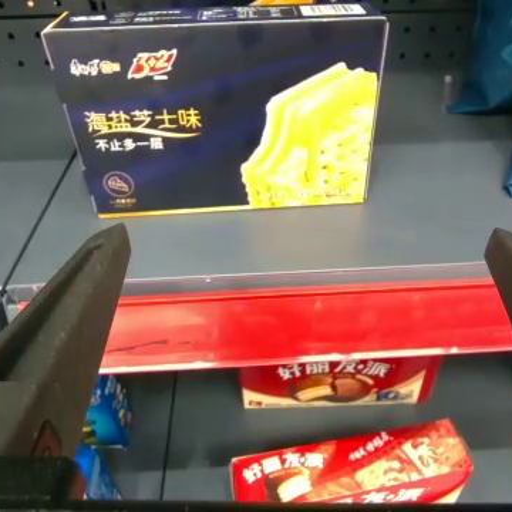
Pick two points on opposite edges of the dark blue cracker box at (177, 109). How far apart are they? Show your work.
True span: about 16.9 cm
Opposite edges: (67, 116), (377, 98)
Span in the image = sqrt((377 - 67)^2 + (116 - 98)^2) = 311 px
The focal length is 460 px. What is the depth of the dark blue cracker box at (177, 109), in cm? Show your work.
Depth = focal length * true span / span in the image = 460 * 16.9 / 311 = 25.0 cm
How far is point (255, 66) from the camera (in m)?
0.245
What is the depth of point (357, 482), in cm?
45.9
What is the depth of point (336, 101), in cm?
25.6
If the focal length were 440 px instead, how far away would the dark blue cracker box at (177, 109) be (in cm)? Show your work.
Depth = focal length * true span / span in the image = 440 * 16.9 / 311 = 23.9 cm
